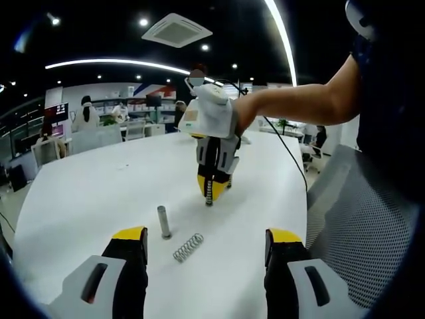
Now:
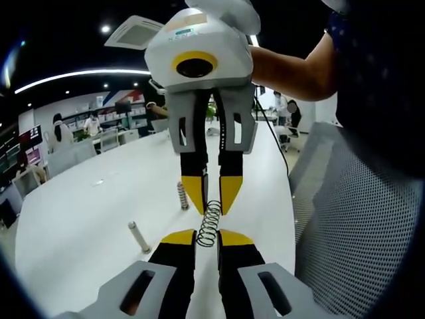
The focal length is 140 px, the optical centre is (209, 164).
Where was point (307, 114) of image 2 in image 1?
[332, 135]
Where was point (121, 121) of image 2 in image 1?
[149, 114]
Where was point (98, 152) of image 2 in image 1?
[123, 139]
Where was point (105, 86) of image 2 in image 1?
[138, 77]
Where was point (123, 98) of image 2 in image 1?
[154, 92]
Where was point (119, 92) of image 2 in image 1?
[151, 86]
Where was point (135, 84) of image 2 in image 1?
[168, 81]
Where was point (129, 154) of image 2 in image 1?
[157, 146]
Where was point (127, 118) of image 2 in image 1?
[155, 112]
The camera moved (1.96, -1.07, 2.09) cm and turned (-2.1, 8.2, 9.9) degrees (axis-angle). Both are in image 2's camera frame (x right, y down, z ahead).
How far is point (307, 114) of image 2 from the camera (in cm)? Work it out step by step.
Same point in image 1: (332, 135)
Lens distortion: too large to triangulate
Depth ≈ 383.5 cm
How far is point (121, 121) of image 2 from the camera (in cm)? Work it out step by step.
Same point in image 1: (149, 114)
Lens distortion: too large to triangulate
Depth ≈ 348.1 cm
